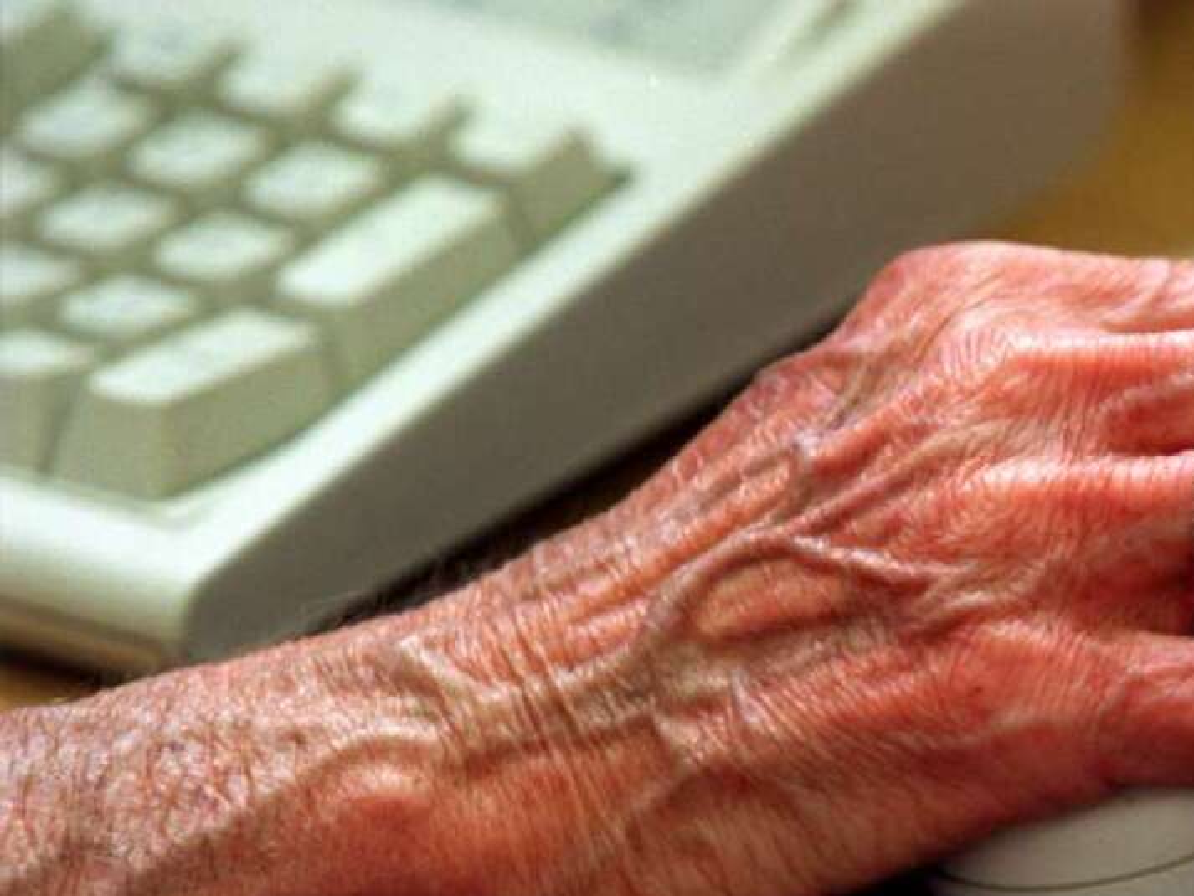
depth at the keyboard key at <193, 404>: 536 millimetres
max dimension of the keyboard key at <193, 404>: 36 millimetres
